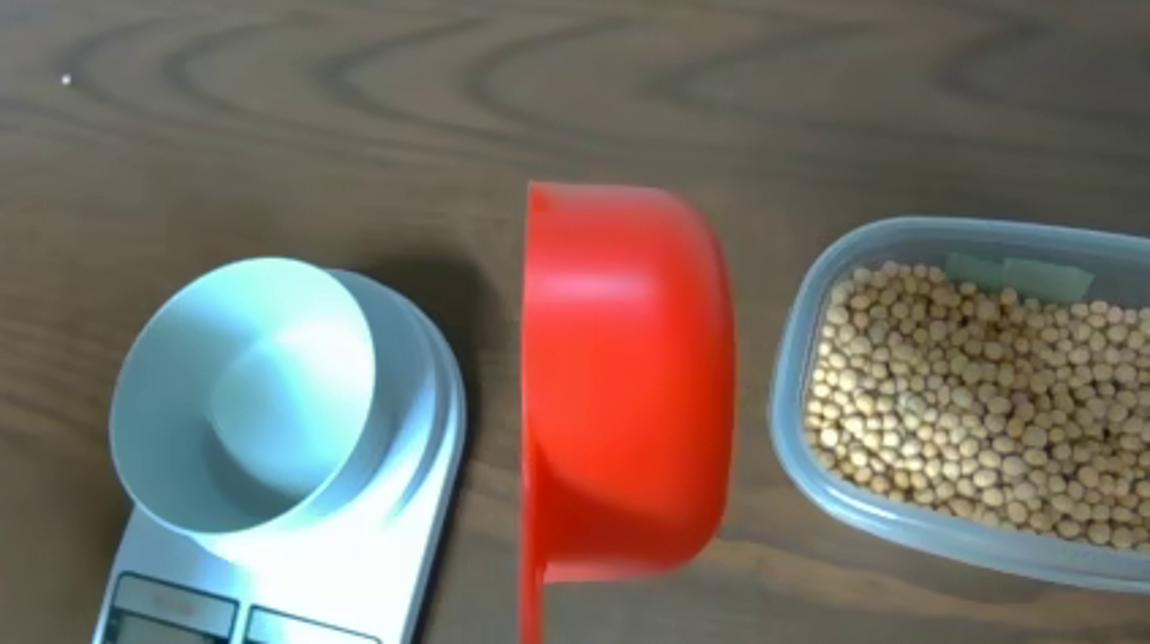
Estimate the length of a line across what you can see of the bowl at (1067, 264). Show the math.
Real size ≈ 12.0 cm
Edge pixels: (1024, 575), (1073, 230)
Apparent size = √((1073 − 1024)² + (575 − 230)²) = 348 px
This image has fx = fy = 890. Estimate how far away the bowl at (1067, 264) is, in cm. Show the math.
Distance from the camera = focal length × real size / apparent size = 890 × 12.0 / 348 = 30.7 cm
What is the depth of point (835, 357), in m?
0.320
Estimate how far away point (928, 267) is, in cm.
32.6
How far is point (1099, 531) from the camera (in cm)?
29.4
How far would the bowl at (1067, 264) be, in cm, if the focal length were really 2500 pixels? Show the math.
Distance from the camera = focal length × real size / apparent size = 2500 × 12.0 / 348 = 86.2 cm
